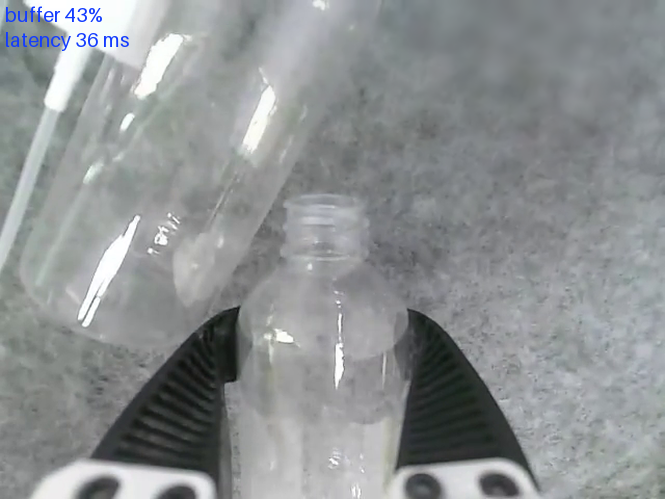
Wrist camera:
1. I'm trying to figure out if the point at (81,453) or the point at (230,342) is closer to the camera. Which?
The point at (230,342) sits closer.
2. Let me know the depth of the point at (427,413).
Looks like 9.4 cm.
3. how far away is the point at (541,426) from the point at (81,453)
~15.9 cm
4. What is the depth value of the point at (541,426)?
About 16.7 cm from the camera.
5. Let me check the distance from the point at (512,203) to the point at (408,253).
My estimate is 3.4 cm.
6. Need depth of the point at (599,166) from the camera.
It's roughly 13.6 cm from the lens.
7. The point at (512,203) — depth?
It's roughly 13.8 cm from the lens.
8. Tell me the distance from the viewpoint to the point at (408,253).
Estimated at 14.2 cm.
